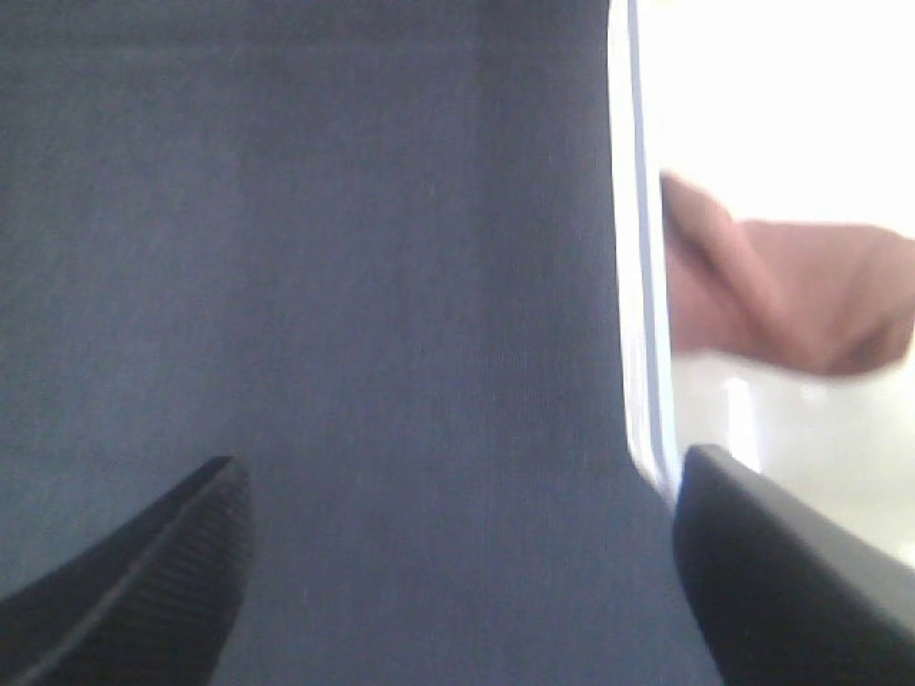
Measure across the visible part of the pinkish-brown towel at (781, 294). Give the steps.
Physical span ≈ 8.8 cm
Endpoints: (770, 364), (793, 222)
Span in the image = √((793 − 770)² + (364 − 222)²) = 144 px
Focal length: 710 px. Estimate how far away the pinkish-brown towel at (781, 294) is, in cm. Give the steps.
Distance = focal length × physical span ÷ span in the image = 710 × 8.8 ÷ 144 = 43.4 cm
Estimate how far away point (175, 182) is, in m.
0.488
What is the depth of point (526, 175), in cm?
46.0
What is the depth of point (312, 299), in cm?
46.4
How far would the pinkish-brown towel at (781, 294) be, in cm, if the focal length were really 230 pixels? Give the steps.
Distance = focal length × physical span ÷ span in the image = 230 × 8.8 ÷ 144 = 14.1 cm
